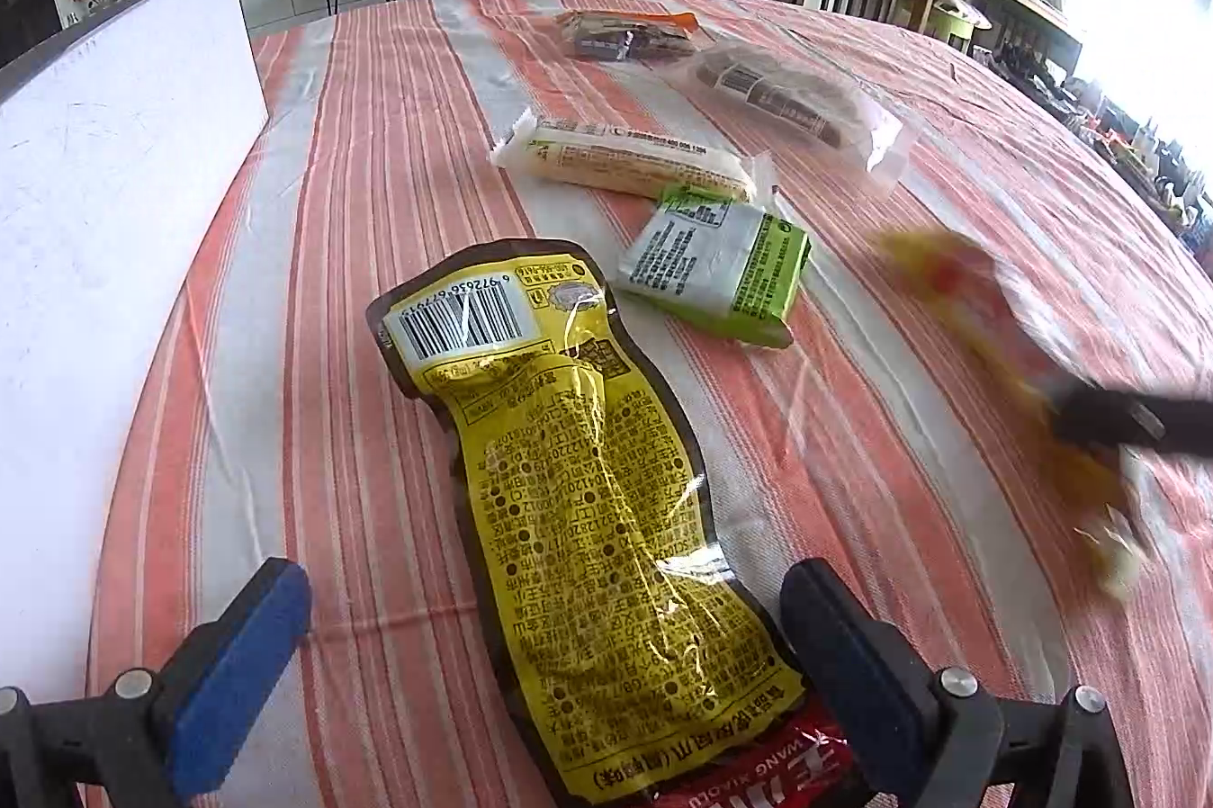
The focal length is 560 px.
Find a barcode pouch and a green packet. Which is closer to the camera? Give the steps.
Barcode pouch: pixel (667, 717), depth ≈ 8.7 cm
Green packet: pixel (722, 263), depth ≈ 15.5 cm
Compare the depths: 8.7 < 15.5
Closer to the camera: barcode pouch
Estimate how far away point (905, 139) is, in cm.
25.2
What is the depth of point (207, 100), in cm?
17.9
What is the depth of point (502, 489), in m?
0.116
